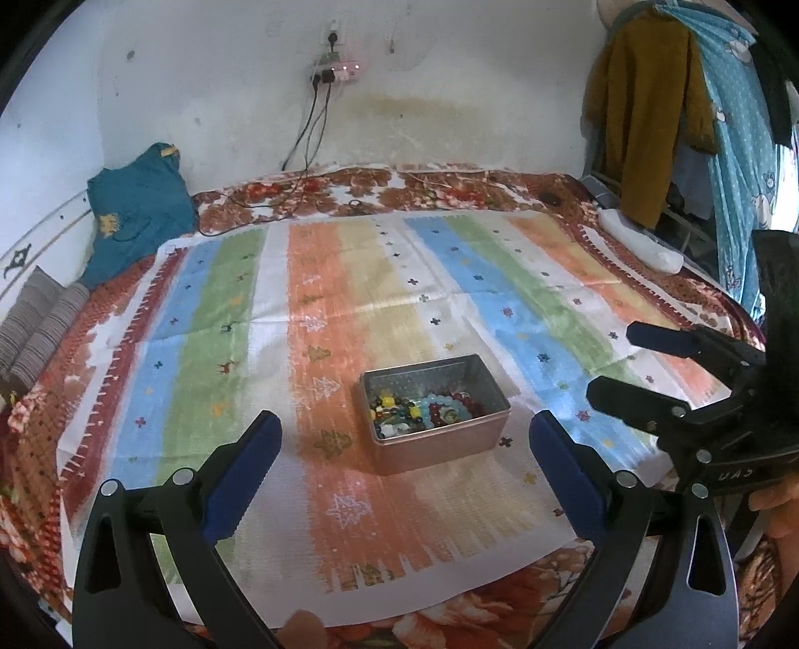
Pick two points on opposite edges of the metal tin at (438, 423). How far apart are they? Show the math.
True size ~ 11.3 cm
Opposite edges: (425, 362), (447, 461)
Apparent size = sqrt((447 - 425)**2 + (461 - 362)**2) = 101 px
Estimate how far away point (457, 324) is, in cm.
49.1
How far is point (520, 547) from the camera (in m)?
0.221
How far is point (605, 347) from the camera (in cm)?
47.1
